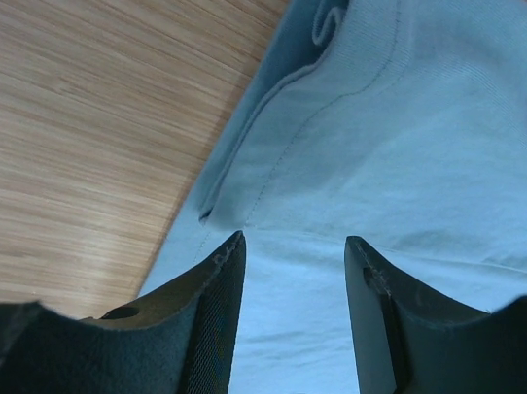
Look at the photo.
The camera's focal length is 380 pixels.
You're trying to reach the cloth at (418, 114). Move left or right?
=> right
Please estimate how far the cloth lies ahead of the gripper tips along its pointing axis. (in cm)
=> about 3.4 cm
